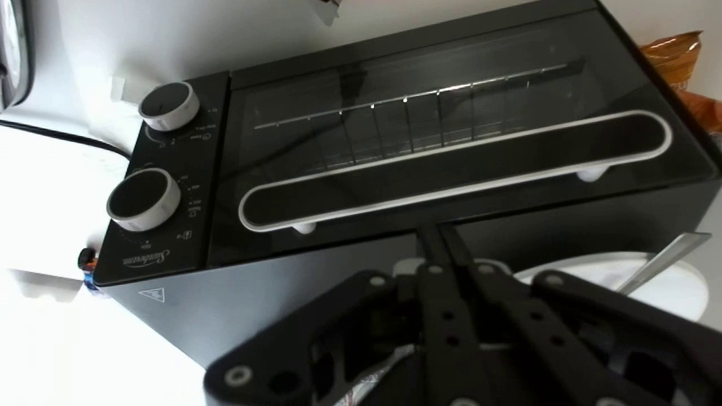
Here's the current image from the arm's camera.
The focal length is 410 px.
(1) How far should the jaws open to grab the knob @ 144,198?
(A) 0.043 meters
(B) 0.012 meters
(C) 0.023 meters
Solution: (A)
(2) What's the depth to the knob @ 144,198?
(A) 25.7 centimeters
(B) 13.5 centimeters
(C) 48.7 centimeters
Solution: (A)
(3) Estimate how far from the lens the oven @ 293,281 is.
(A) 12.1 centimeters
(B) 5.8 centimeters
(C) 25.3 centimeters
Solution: (C)
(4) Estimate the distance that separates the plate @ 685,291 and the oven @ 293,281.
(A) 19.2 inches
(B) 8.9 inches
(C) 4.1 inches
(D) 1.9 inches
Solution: (B)
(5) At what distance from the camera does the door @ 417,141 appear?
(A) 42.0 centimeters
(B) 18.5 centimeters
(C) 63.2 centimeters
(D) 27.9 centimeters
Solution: (D)
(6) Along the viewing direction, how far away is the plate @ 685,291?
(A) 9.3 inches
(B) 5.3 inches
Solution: (A)
